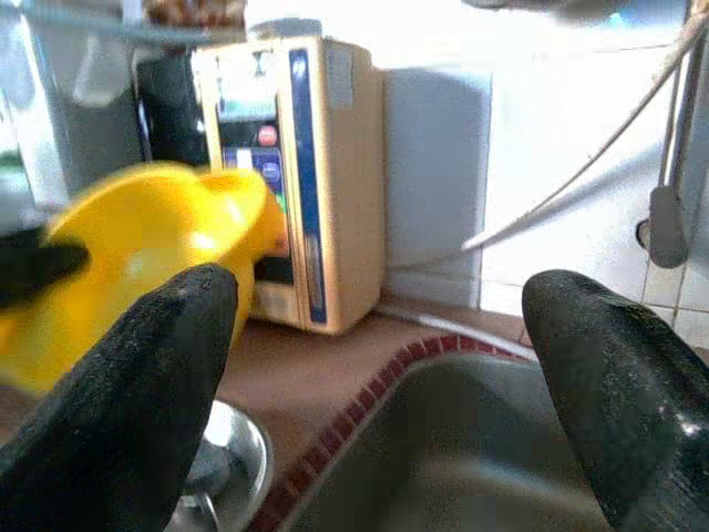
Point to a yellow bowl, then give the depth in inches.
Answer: [145, 267], 9.5 inches
